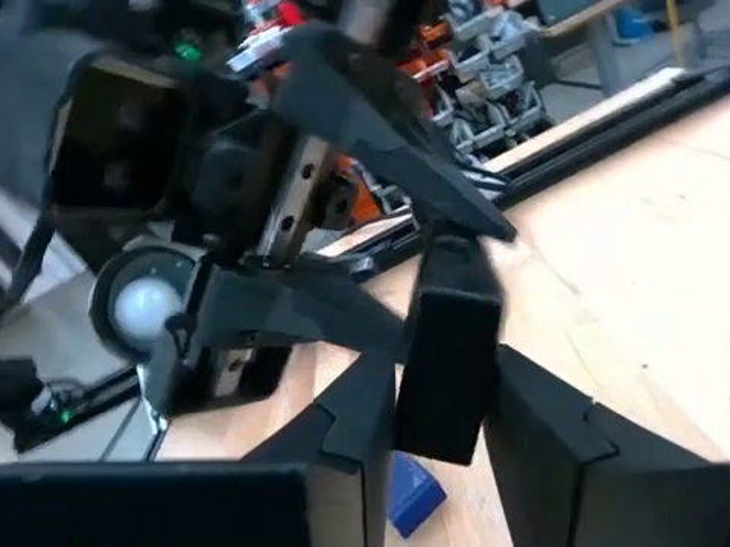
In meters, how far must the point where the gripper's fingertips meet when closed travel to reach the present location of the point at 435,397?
0.021

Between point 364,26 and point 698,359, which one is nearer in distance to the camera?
point 364,26

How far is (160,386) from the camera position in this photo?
17.4cm

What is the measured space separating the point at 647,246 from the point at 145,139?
36.7 cm

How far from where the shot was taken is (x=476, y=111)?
6.846ft

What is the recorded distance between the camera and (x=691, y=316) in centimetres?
29.5

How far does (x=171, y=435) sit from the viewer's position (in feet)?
1.689

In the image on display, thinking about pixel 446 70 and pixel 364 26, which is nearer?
pixel 364 26

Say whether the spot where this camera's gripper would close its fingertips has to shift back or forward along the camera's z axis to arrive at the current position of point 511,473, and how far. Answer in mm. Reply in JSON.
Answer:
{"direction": "back", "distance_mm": 29}

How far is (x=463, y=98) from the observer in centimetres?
208.6

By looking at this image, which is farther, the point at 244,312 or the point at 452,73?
the point at 452,73

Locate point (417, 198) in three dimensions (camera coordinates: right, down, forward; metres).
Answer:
(0.015, -0.021, 0.135)

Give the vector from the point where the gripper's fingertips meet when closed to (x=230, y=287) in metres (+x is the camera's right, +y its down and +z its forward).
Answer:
(-0.058, -0.014, 0.050)

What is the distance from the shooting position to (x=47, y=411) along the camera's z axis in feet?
2.211

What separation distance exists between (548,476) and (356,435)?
0.089 ft

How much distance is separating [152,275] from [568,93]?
3.518m

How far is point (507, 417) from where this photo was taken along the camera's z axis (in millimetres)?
81

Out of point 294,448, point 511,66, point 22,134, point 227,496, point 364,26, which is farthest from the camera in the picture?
point 511,66

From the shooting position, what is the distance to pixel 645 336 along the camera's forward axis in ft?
0.992

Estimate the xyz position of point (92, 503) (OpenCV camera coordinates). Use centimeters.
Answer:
(-2.0, 1.7, 3.6)

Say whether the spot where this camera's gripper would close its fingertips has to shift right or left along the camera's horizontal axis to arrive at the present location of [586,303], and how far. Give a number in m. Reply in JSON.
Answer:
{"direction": "right", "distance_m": 0.150}

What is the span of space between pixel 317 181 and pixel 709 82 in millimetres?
555

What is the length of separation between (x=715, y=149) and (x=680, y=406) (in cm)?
30.8

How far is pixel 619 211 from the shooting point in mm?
435

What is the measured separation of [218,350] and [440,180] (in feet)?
0.334

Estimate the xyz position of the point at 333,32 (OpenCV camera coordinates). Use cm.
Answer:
(-0.9, -6.9, 14.0)

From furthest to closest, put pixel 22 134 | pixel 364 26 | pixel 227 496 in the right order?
pixel 364 26
pixel 22 134
pixel 227 496
